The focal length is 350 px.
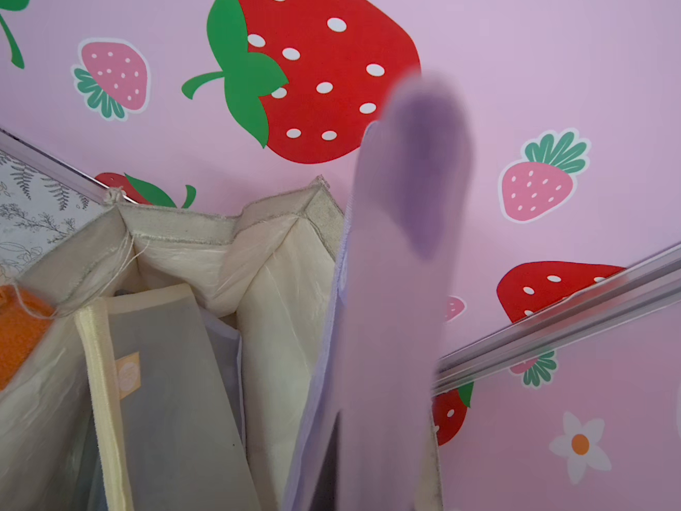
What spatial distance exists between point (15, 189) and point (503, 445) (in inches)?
24.61

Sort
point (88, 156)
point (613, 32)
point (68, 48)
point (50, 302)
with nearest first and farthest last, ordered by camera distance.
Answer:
point (50, 302)
point (613, 32)
point (68, 48)
point (88, 156)

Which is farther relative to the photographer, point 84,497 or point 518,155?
point 518,155

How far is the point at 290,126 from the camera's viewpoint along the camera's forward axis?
34.2 centimetres

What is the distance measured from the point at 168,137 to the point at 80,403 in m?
0.255

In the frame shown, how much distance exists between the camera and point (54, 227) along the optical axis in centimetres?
39.4

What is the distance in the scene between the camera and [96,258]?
20.6cm

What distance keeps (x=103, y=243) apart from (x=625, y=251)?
458 mm

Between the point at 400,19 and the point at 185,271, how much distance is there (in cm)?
24.2

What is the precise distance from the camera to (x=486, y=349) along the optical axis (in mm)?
500

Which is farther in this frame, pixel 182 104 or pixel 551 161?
pixel 182 104

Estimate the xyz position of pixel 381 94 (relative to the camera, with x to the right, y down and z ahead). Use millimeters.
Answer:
(37, -133, 298)

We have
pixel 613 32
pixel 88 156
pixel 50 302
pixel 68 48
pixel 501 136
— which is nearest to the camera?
pixel 50 302

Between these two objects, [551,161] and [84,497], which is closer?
[84,497]

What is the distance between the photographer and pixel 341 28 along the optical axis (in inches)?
10.63

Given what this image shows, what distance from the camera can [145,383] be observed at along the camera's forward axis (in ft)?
0.735

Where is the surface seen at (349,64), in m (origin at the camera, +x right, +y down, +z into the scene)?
(0.009, -0.152, 0.288)

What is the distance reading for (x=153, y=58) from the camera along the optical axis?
12.83 inches

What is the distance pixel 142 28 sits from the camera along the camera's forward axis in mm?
309

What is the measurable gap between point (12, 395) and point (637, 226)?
48.8 cm

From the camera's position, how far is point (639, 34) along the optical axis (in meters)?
0.225

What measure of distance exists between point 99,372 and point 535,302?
444 mm

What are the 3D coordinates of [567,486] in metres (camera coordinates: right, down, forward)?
(0.231, 0.216, 0.353)
